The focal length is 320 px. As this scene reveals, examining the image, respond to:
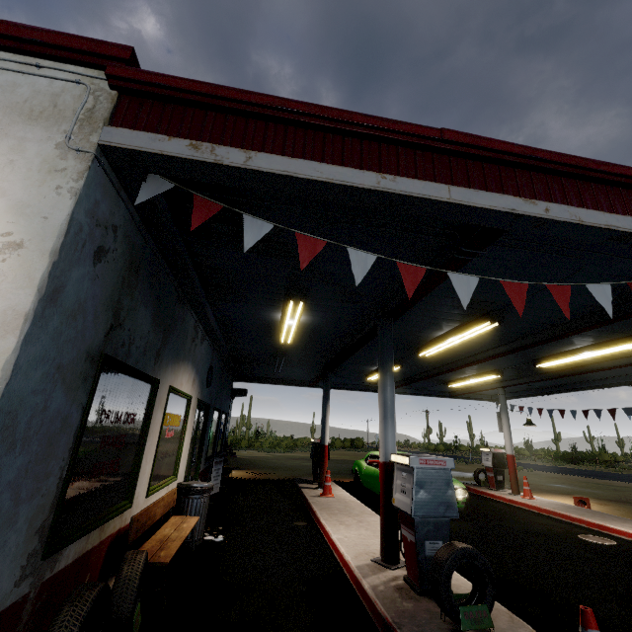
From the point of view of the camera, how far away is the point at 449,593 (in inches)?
124

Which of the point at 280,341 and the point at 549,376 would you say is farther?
the point at 549,376

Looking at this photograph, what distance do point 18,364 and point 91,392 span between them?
92 cm

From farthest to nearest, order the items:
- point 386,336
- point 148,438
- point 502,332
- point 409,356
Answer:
1. point 409,356
2. point 502,332
3. point 386,336
4. point 148,438

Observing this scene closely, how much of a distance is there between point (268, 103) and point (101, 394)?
124 inches

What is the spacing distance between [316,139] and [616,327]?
7310 millimetres

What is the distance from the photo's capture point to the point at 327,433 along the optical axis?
435 inches

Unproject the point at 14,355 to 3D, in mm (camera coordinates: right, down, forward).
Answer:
(-1820, 241, 1906)

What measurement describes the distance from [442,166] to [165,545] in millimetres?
5560

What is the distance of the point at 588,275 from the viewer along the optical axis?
456cm

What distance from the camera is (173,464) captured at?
236 inches

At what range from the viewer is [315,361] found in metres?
11.2

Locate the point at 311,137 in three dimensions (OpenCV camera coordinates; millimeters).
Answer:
(-41, -1639, 2906)

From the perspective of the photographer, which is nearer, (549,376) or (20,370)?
(20,370)

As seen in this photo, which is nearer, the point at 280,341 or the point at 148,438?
the point at 148,438

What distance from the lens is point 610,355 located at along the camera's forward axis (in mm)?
8352

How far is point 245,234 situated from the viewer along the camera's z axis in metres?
2.85

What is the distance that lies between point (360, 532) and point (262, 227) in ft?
19.9

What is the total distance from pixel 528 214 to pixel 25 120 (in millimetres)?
4346

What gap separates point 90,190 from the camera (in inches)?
97.3

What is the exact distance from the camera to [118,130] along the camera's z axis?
256 cm

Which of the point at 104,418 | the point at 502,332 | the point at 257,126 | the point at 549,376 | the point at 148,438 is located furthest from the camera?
the point at 549,376

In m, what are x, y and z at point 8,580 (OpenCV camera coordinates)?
(-2.00, 1.72, 2.05)
